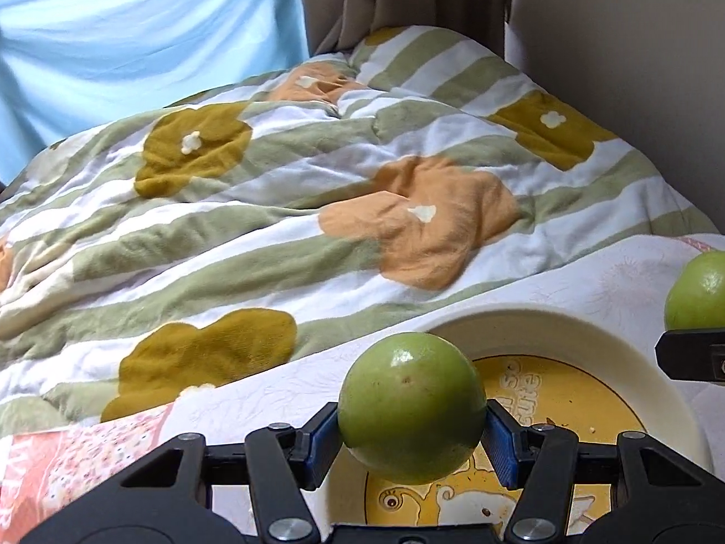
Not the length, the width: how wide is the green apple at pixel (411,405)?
4.7 centimeters
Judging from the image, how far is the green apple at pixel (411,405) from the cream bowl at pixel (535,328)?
13.2 centimeters
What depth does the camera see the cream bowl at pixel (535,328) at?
22.7 centimeters
